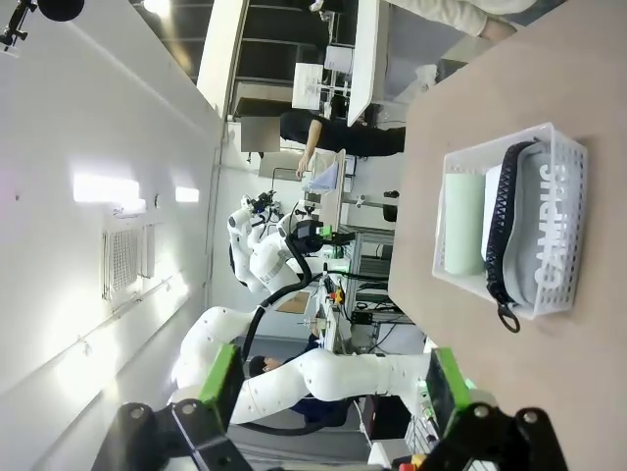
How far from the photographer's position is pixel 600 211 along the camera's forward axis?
9.71 inches

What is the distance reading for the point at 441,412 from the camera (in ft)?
0.343

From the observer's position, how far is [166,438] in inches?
3.64

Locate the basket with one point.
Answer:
(509,137)

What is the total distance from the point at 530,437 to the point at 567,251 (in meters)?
0.260

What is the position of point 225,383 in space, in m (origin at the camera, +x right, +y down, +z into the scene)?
(-0.029, 0.048, 0.118)

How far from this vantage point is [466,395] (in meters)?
0.096

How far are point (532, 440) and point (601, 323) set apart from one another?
0.878 ft

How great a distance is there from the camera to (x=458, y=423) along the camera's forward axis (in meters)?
0.085

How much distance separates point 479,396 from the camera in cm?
9.5

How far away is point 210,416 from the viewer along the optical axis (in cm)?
9.6

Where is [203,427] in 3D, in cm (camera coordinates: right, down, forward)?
(-3.0, 5.2, 9.1)

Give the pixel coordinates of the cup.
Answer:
(462, 236)

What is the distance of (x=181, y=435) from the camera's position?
0.093 meters
